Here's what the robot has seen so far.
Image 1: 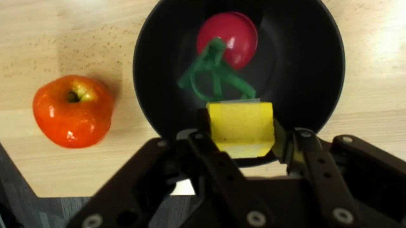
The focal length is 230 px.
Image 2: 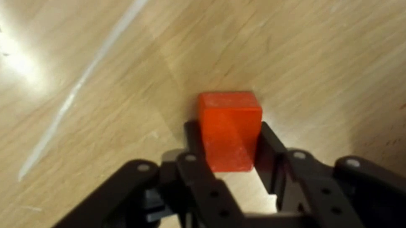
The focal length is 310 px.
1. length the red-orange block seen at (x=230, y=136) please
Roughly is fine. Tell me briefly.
Best guess, 40 mm.
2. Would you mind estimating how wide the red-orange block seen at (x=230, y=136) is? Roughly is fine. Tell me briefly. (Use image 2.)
I'd put it at 28 mm.
